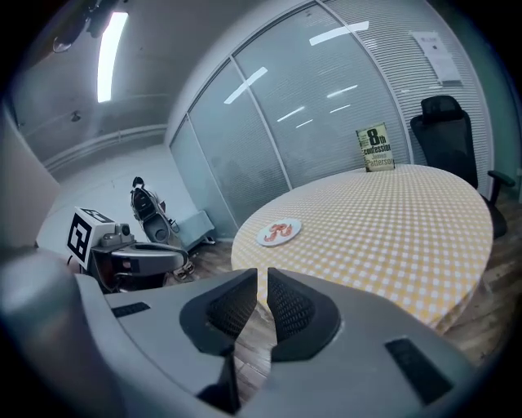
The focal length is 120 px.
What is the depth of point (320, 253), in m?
0.24
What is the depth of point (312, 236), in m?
0.31
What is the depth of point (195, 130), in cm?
155.2
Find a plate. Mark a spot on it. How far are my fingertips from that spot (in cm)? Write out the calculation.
Where the fingertips would meet: at (254, 267), depth ≈ 10.7 cm
Plate: at (265, 237), depth ≈ 39.5 cm
Forward = object depth - fingertip depth = 39.5 - 10.7 = 28.8 cm
Right of the fingertips ≈ 1.9 cm
Down from the fingertips ≈ 4.1 cm
Straight-line distance = √(forward² + right² + down²) = √(28.8² + 1.9² + 4.1²) = 29.2 cm
